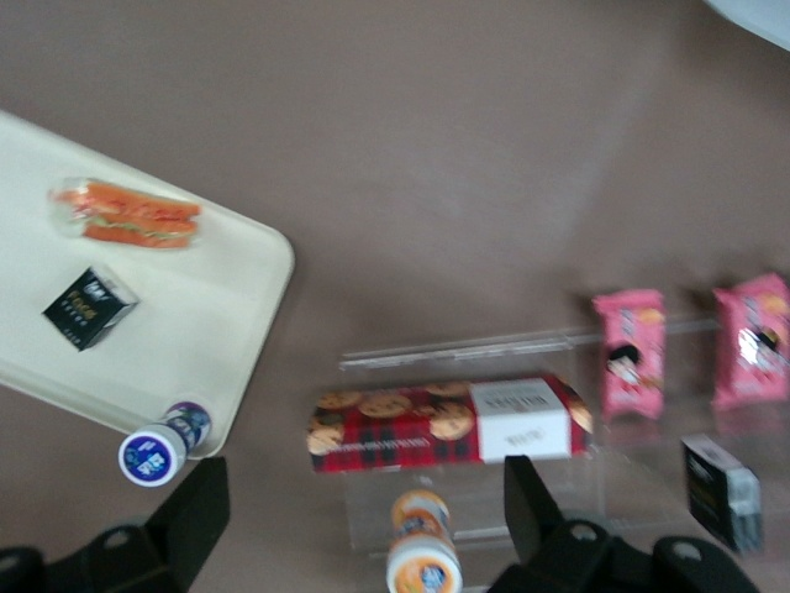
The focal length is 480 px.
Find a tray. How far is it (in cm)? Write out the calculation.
Pixel: (190, 342)
Opposite edges: (60, 407), (153, 177)
Span in pixels = sqrt((153 - 60)**2 + (407 - 177)**2) = 248 px
Actual span ~ 27.2 cm
Depth = focal length * actual span / span in pixels = 480 * 27.2 / 248 = 52.6 cm
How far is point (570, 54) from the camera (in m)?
0.459
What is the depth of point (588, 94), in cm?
46.3
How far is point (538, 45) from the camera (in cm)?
45.8
